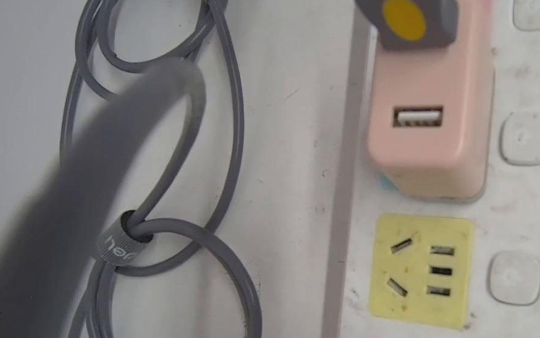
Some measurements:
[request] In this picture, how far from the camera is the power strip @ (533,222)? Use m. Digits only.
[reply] 0.118
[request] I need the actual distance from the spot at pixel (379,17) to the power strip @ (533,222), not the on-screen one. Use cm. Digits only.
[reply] 7.8
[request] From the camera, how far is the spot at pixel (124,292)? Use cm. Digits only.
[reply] 24.4
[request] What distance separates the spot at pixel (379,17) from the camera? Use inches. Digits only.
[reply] 4.0
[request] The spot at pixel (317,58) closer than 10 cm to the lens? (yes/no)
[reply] no
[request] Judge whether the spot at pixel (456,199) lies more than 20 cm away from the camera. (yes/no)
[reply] no
